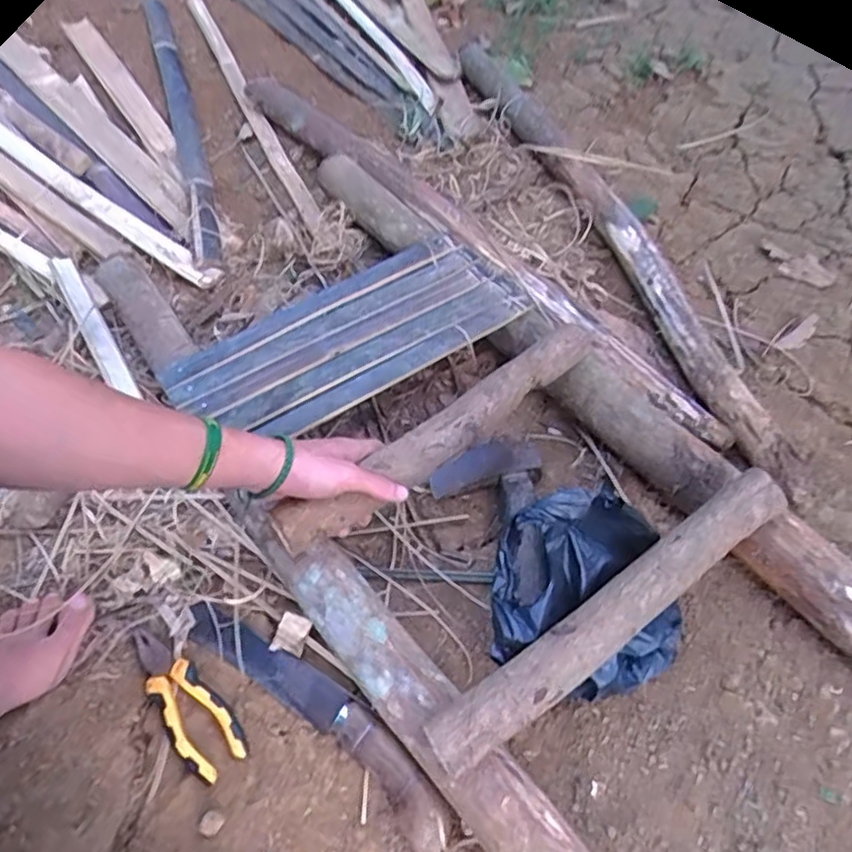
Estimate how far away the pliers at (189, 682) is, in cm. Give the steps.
Edges: (135, 630), (243, 759)
True size across the line of sight ≈ 14.9 cm
Size in the image = √((243 - 135)² + (759 - 630)²) = 168 px
Focal length ≈ 650 px
Distance = focal length × true size / size in the image = 650 × 14.9 / 168 = 57.6 cm
